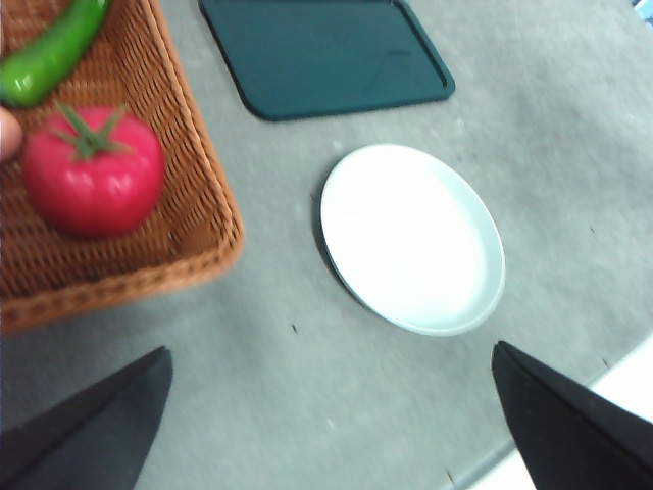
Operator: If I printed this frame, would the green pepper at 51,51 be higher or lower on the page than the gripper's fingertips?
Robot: In the frame, the green pepper at 51,51 appears higher than the gripper's fingertips.
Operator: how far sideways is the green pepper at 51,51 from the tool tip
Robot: Estimate: 0.202 meters to the left.
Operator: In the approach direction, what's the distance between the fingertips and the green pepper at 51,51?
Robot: 0.253 meters or so.
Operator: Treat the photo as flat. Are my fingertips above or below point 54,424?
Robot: In the photo, the fingertips are above point 54,424.
